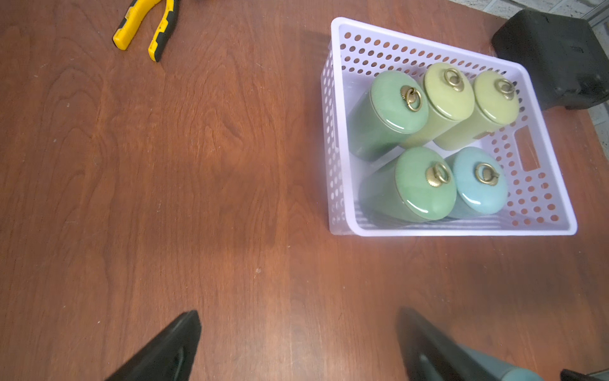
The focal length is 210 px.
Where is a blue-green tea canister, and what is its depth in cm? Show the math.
Position in the image: (481, 180)
Opposite edges: (475, 147), (478, 216)
Size in pixels = sqrt((478 - 475)^2 + (216 - 147)^2) = 69 px
Physical size: about 7.7 cm
Depth = focal length * physical size / size in pixels = 210 * 7.7 / 69 = 23.4 cm
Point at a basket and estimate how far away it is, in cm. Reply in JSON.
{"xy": [369, 49], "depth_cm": 31.1}
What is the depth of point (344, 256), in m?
0.281
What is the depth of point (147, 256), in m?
0.228
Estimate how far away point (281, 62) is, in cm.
32.8
